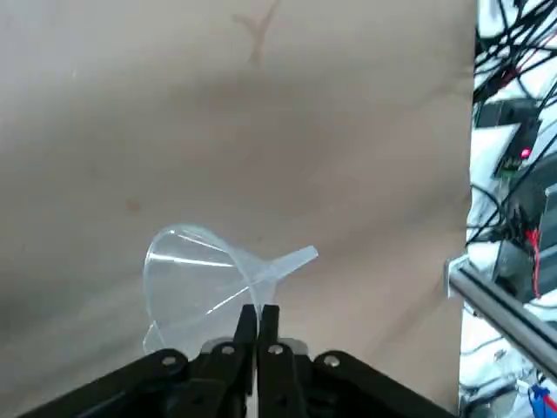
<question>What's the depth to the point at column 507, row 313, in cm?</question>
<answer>I'd estimate 46.4 cm.</answer>
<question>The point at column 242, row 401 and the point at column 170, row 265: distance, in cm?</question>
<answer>It's about 12.5 cm.</answer>
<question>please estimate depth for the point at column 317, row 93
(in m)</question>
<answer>The point at column 317, row 93 sits about 0.334 m away.</answer>
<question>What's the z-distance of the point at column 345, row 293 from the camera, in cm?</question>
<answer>About 49.3 cm.</answer>
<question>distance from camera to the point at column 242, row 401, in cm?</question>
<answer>Looks like 11.4 cm.</answer>
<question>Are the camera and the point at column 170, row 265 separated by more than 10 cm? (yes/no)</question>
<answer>yes</answer>
